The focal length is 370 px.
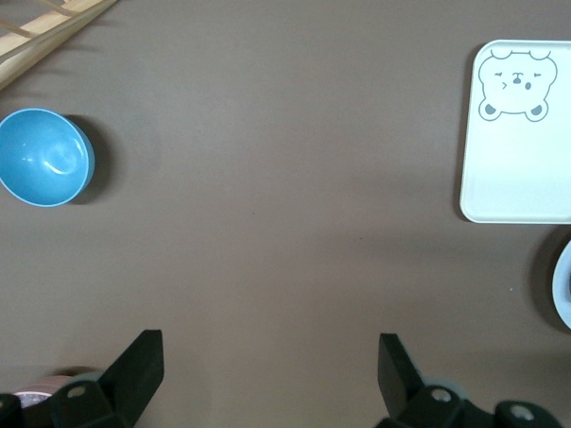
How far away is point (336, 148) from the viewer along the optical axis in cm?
55.2

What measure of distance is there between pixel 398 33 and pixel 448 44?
0.075 meters

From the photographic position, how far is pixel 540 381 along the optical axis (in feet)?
2.018

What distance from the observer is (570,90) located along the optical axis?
529 mm

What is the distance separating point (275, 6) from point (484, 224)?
17.96 inches

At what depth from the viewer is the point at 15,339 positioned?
618mm

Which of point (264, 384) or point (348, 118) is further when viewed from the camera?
point (264, 384)

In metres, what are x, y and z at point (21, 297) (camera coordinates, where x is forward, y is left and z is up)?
(0.604, 0.431, -0.136)

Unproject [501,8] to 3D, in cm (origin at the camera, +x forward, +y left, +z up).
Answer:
(51.2, -30.9, 29.5)

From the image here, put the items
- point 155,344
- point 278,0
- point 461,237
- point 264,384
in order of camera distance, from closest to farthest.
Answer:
point 155,344 < point 278,0 < point 461,237 < point 264,384

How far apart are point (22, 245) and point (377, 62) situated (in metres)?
0.618

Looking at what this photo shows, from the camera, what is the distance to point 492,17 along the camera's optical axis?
1.689ft

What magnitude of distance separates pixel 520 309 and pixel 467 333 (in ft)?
0.314

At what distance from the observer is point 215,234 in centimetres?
57.9

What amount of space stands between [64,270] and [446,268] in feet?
2.020

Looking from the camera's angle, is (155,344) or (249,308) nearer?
(155,344)

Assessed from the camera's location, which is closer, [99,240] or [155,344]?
[155,344]

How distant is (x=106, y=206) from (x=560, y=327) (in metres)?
0.767

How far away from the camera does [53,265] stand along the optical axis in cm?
59.4

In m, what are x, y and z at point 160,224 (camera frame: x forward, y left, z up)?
(0.578, 0.196, -0.016)

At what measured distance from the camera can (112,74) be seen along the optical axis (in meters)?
0.539

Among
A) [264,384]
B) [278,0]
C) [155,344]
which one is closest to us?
[155,344]

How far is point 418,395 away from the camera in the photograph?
106mm
